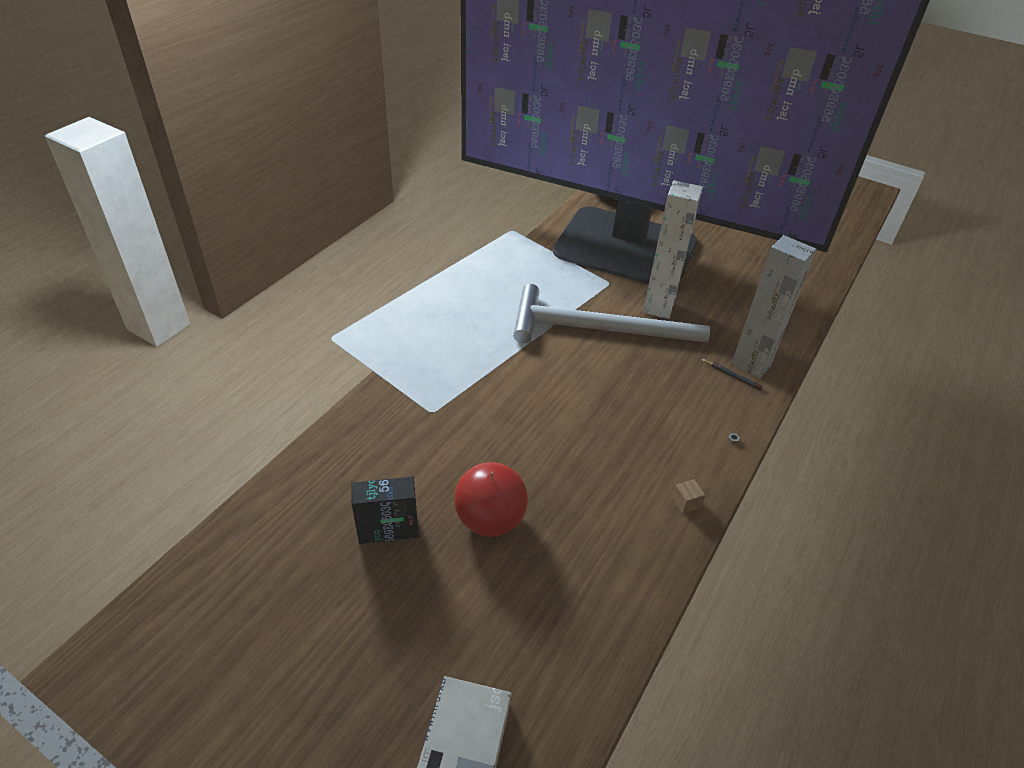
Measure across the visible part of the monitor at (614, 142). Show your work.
Physical size: about 63.0 cm
Edge pixels: (462, 142), (871, 142)
Size in the image = 871 - 462 = 409 px
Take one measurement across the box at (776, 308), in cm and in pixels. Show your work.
Physical size: about 5.0 cm
Edge pixels: (753, 299), (790, 314)
Size in the image = sqrt((790 - 753)^2 + (314 - 299)^2) = 40 px
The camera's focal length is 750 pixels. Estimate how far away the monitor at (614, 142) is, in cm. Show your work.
Depth = focal length * physical size / size in the image = 750 * 63.0 / 409 = 115.5 cm
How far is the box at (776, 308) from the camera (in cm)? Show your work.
Depth = focal length * physical size / size in the image = 750 * 5.0 / 40 = 93.8 cm
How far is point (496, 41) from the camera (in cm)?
113.5
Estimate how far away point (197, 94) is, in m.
1.863
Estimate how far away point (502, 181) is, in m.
2.891
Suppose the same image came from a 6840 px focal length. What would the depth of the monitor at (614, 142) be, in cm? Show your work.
Depth = focal length * physical size / size in the image = 6840 * 63.0 / 409 = 1053.6 cm
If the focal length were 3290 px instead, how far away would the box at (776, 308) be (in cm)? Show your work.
Depth = focal length * physical size / size in the image = 3290 * 5.0 / 40 = 411.2 cm
